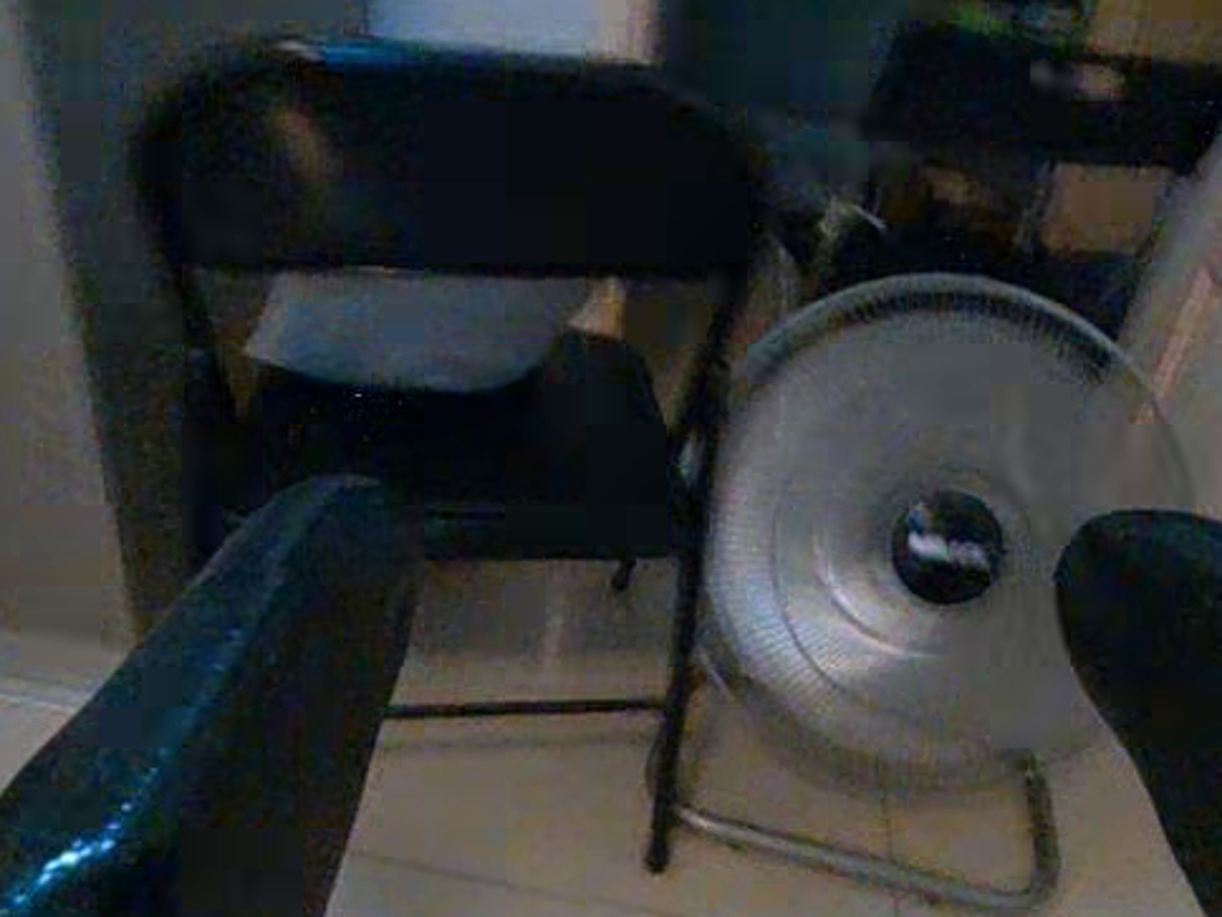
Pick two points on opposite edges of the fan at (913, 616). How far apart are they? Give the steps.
Physical size ≈ 54.3 cm
Opposite edges: (845, 870), (1004, 285)
Apparent size = √((1004 − 845)² + (870 − 285)²) = 606 px
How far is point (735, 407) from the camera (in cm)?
83.1
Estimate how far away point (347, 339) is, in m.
0.82
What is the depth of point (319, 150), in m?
0.61
